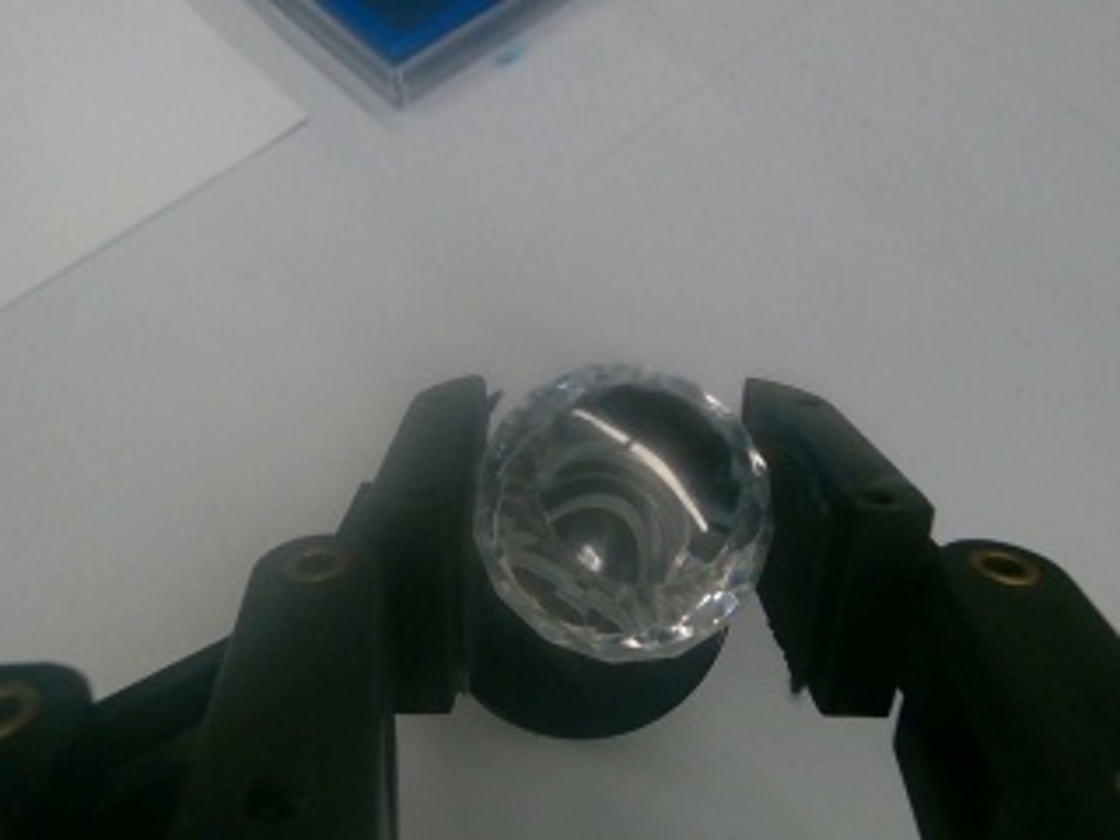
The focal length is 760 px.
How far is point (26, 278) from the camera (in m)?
0.185
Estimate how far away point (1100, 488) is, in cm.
18.9
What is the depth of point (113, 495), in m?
0.166
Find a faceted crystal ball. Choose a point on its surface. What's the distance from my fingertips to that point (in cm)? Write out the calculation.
Where the fingertips would meet: pixel (611, 478), depth: about 11.2 cm
Faceted crystal ball: pixel (621, 498), depth: about 9.1 cm
Forward = object depth - fingertip depth = 9.1 - 11.2 = -2.1 cm
Right of the fingertips: about 0.0 cm
Down from the fingertips: about 0.1 cm
Total distance = sqrt(forward^2 + right^2 + down^2) = sqrt((-2.1)^2 + 0.0^2 + 0.1^2) = 2.1 cm
